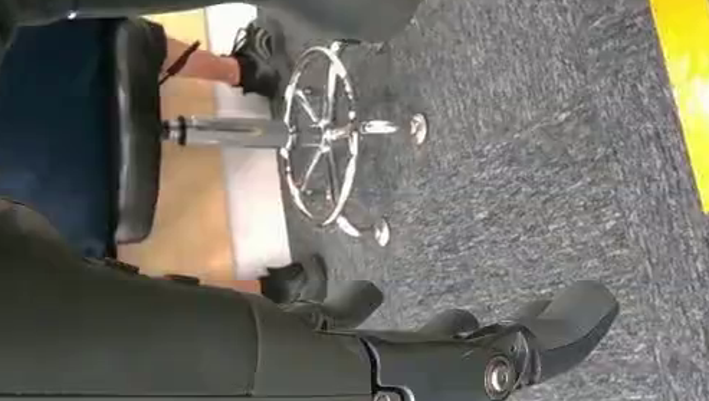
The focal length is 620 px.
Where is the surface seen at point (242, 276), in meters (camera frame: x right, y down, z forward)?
(-0.232, 0.163, 1.352)

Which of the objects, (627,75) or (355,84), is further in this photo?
(355,84)

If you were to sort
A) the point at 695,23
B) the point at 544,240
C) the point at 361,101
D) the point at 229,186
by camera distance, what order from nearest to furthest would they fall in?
the point at 695,23 → the point at 544,240 → the point at 361,101 → the point at 229,186

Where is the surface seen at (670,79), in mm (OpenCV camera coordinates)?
(308, -119, 577)

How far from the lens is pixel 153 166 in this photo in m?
0.908

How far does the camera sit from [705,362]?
55.2cm

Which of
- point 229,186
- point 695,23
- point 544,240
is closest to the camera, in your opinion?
point 695,23

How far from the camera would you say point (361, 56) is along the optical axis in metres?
1.089

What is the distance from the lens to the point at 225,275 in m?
1.342

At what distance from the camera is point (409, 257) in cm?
98.7

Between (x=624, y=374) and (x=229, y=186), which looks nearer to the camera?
(x=624, y=374)

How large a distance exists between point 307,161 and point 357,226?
0.200m

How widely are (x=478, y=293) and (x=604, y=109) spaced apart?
318 millimetres

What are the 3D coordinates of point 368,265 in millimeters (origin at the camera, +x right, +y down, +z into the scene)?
(28, 114, 1092)

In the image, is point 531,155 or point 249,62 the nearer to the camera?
point 531,155

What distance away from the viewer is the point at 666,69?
0.581 meters

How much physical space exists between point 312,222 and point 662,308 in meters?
0.725

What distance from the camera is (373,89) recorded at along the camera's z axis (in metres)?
1.060

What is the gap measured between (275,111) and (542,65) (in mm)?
783

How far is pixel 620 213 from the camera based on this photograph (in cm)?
63.4

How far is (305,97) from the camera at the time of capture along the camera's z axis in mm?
1231

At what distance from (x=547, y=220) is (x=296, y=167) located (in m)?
0.660

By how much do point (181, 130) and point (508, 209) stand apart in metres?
0.514
